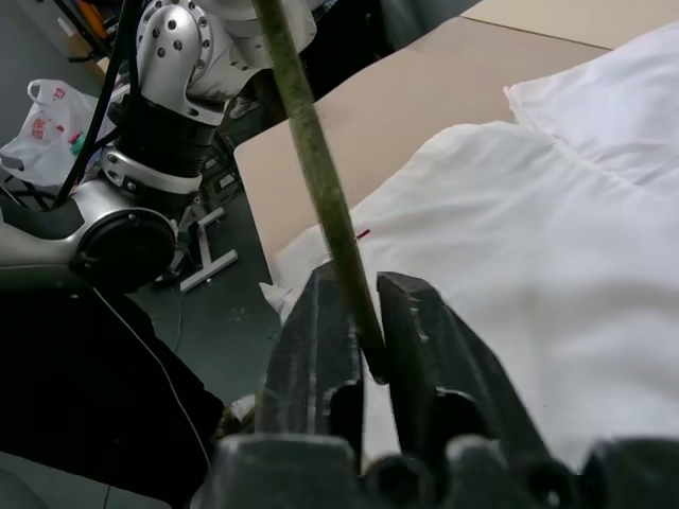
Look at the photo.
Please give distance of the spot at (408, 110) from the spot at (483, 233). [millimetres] roughly 235 millimetres
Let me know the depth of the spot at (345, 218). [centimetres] roughly 7.0 centimetres
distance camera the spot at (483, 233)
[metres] roughly 0.298 metres
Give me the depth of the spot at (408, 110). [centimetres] roughly 47.9 centimetres
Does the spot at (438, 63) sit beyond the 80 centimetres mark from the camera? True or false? false
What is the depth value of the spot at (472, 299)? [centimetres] roughly 26.5 centimetres
